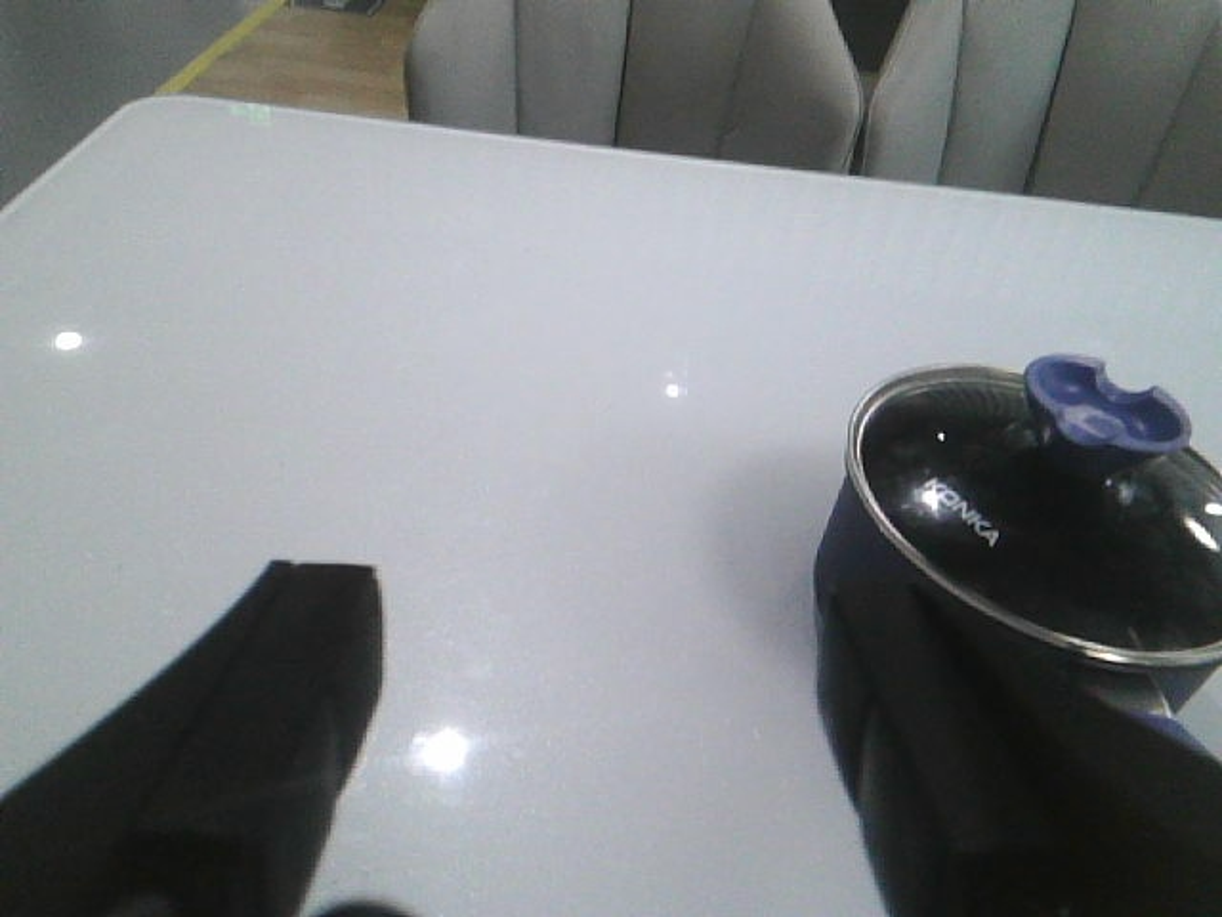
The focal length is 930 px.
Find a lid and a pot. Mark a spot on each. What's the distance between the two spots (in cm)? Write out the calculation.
Lid: pixel (1051, 495), depth ≈ 36.6 cm
Pot: pixel (1020, 562), depth ≈ 34.7 cm
Difference in the image plane ≈ 3.1 cm
Depth difference = 36.6 - 34.7 = 1.9 cm
Distance = sqrt(difference in the image plane^2 + depth difference^2) = sqrt(3.1^2 + 1.9^2) = 3.6 cm
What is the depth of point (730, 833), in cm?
35.4
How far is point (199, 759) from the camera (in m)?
0.074
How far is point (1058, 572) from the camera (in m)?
0.346
